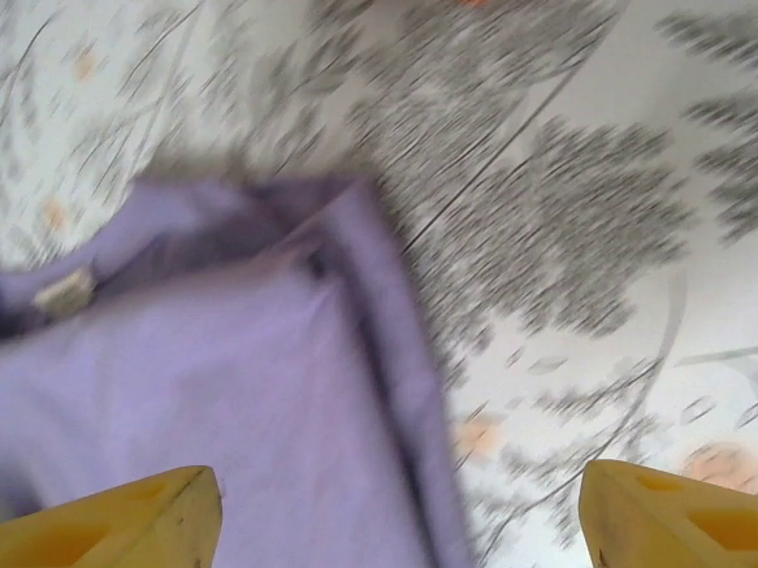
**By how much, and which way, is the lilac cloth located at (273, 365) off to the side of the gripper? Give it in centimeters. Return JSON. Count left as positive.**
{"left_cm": 4.1}

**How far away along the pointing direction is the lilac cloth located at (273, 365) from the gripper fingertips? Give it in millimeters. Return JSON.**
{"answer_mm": 77}

